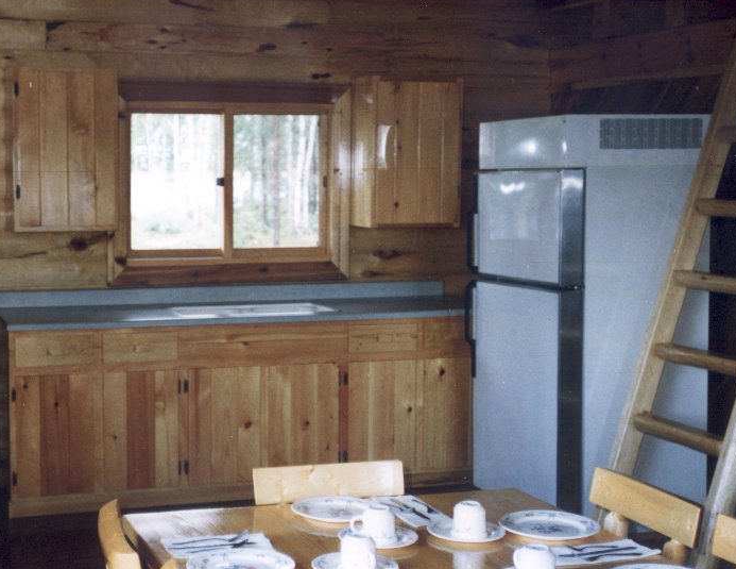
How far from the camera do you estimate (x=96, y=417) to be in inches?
200

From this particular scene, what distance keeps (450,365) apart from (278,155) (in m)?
1.37

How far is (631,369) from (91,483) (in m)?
2.32

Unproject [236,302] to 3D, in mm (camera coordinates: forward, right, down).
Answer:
(5897, -649, 89)

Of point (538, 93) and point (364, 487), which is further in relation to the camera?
point (538, 93)

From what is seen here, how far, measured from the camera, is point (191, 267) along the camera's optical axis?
5828 mm

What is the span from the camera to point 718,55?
5.08m

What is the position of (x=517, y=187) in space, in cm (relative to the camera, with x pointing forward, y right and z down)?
(496, 62, -40)

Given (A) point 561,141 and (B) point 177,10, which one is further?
(B) point 177,10

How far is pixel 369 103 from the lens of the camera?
5783mm

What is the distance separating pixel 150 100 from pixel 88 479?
1821 millimetres

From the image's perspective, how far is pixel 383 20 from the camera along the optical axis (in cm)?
597

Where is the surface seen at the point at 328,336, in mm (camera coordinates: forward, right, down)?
(5399, -178, 235)

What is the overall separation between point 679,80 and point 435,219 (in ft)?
4.33

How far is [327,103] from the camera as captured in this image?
6002 millimetres

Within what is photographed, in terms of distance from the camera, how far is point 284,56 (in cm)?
584

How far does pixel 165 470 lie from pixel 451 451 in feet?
4.46

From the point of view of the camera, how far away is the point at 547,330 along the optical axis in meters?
4.84

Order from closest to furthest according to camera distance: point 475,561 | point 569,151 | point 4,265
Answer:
point 475,561 < point 569,151 < point 4,265

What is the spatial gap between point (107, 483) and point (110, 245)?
1158mm

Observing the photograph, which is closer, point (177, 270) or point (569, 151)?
point (569, 151)

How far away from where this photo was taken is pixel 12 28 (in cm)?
542

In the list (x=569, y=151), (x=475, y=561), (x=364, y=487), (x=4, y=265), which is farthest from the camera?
(x=4, y=265)
